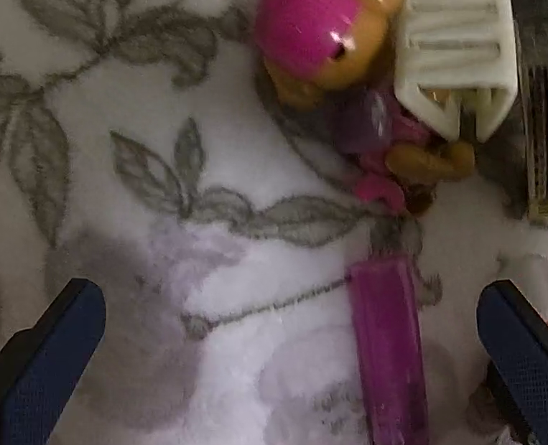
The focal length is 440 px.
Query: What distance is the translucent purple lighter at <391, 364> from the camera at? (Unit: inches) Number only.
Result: 5.1
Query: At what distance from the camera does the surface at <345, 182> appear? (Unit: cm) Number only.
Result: 13.6
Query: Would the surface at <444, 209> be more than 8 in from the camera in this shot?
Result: no
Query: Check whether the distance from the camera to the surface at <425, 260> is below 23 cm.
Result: yes
